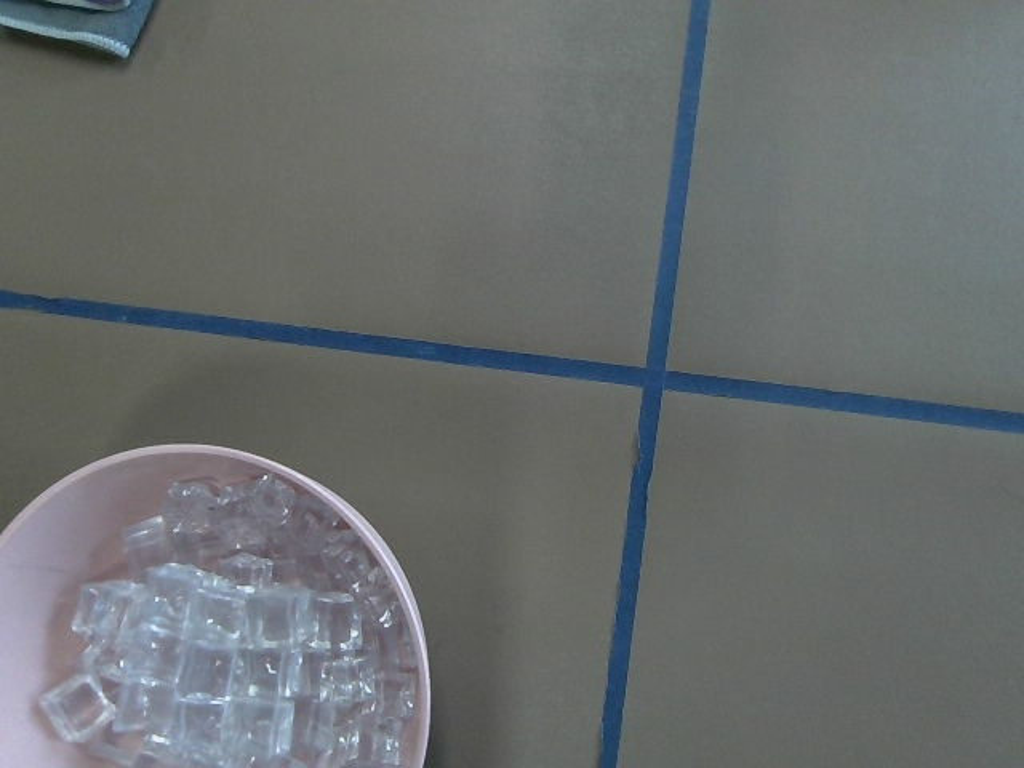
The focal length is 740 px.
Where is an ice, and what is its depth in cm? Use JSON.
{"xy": [76, 704], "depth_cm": 34.0}
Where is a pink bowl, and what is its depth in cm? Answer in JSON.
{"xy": [61, 543], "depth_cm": 33.4}
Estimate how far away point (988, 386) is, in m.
0.374
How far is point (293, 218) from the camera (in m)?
0.406
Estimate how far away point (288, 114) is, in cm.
41.0
